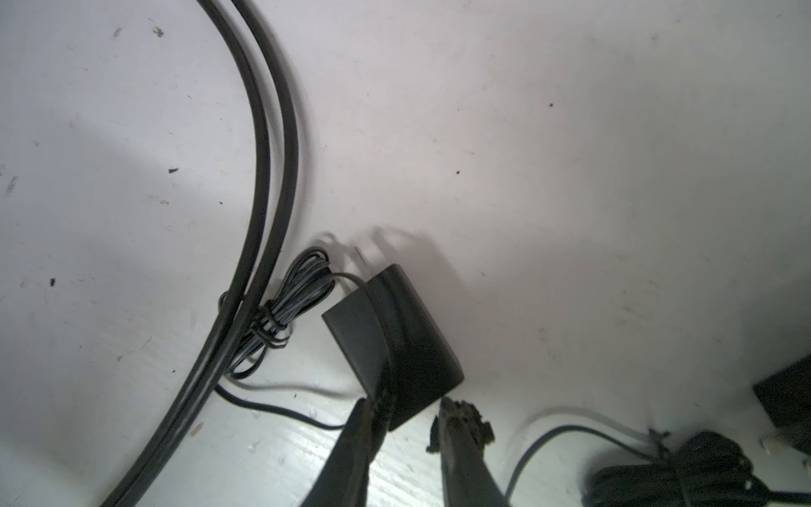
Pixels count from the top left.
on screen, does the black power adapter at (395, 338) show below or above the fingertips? above
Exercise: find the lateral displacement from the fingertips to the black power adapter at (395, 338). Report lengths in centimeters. left 0.2 cm
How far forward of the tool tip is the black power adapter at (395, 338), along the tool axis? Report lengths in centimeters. 2.2 cm
